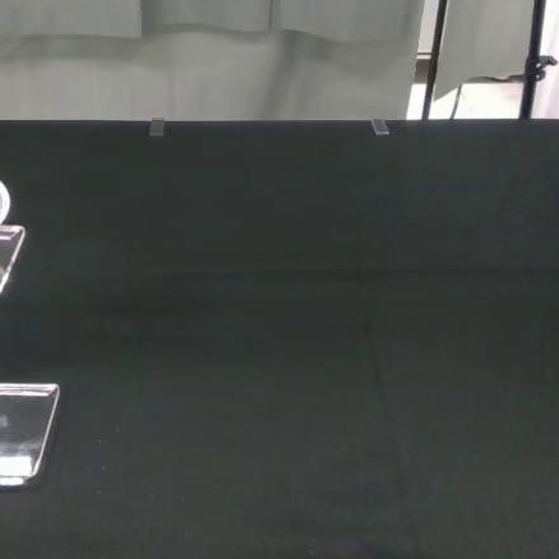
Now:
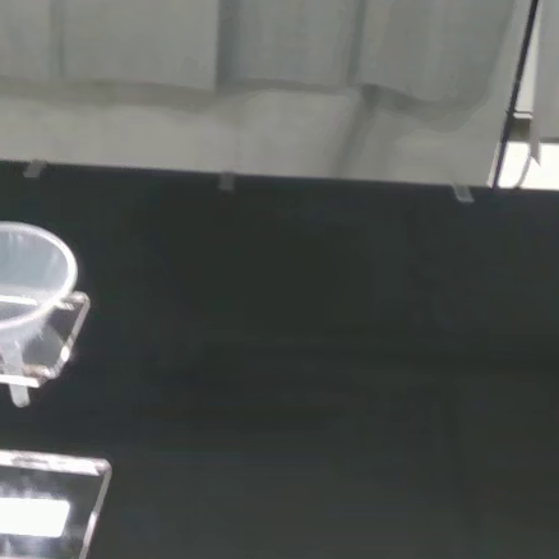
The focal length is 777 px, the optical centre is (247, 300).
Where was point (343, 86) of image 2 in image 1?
[266, 31]
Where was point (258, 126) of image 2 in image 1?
[187, 75]
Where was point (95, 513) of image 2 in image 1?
[48, 427]
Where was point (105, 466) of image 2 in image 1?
[53, 387]
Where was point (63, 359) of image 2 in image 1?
[3, 282]
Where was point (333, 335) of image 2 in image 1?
[260, 262]
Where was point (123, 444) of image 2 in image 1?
[71, 368]
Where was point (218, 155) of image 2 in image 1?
[150, 105]
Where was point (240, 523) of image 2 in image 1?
[179, 428]
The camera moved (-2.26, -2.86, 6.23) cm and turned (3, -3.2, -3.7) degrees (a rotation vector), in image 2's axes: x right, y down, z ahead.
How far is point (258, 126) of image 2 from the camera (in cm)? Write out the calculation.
In image 1: (187, 75)
Lens distortion: small
Corrected for the turn = (187, 75) rotated by (-3, 3.2, 3.7) degrees = (244, 117)
Parallax in x = 244 - 258 = -14 px
Pixels from centre = 244 - 247 = -3 px
Depth = (focal length × move right - pixels from centre × move ahead) / parallax = (777 × (-2.26) - (-3) × 6.23) / (-14) = (-1756.02 - (-18.69)) / (-14) = -1737.33 / (-14) = 124.1 cm
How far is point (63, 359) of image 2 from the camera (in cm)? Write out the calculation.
In image 1: (3, 282)
Lens distortion: small
Corrected for the turn = (3, 282) rotated by (-3, 3.2, 3.7) degrees = (50, 309)
Parallax in y = 309 - 359 = -50 px
Pixels from centre = 309 - 300 = 9 px
Depth = (focal length × move down - pixels from centre × move ahead) / parallax = (777 × (-2.86) - 9 × 6.23) / (-50) = (-2222.22 - 56.07) / (-50) = -2278.29 / (-50) = 45.6 cm
